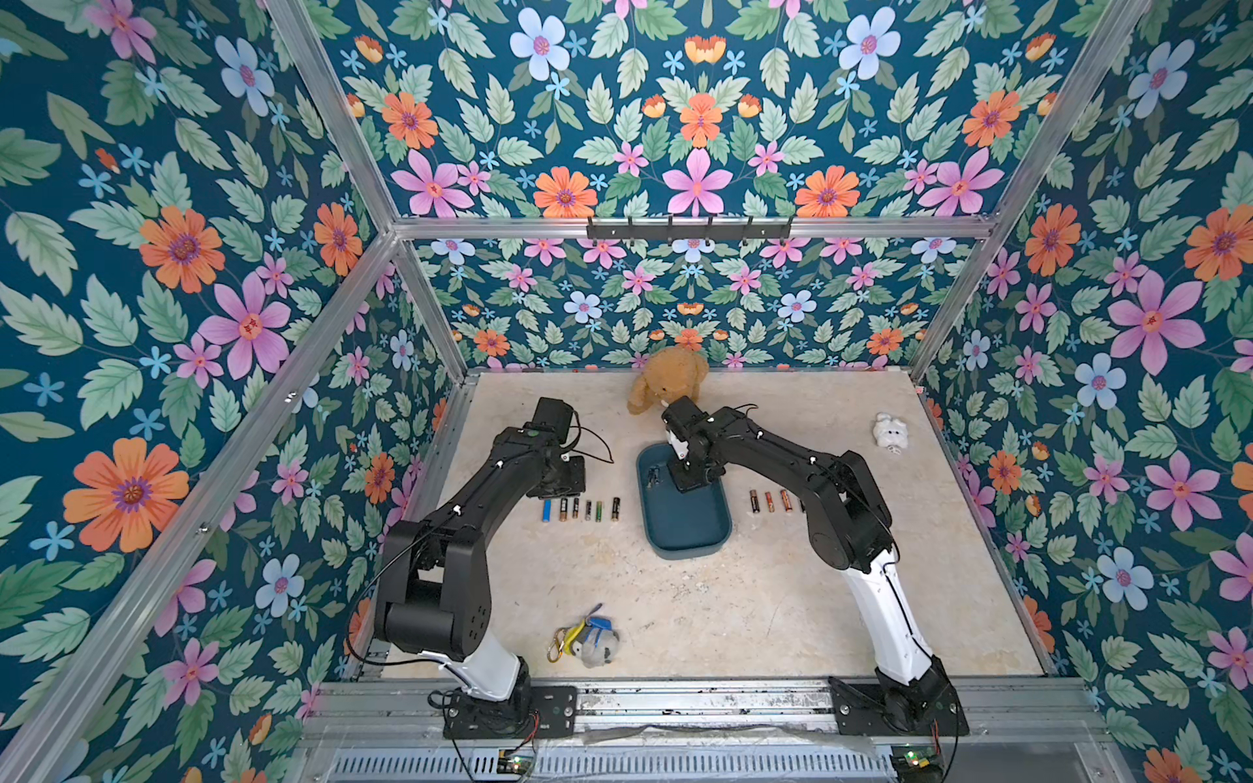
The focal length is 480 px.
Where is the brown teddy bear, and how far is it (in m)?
(667, 371), 0.982 m
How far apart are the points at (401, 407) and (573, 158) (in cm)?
62.7
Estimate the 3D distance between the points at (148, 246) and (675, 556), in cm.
84.3
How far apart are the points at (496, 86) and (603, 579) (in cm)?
86.4
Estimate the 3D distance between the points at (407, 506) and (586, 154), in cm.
81.0
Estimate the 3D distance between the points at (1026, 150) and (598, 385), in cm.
97.4
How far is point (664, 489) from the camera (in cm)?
100.5
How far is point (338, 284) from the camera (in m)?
0.829
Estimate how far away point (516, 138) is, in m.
0.833
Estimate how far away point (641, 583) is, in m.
0.889
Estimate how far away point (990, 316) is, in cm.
100.0
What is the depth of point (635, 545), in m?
0.936
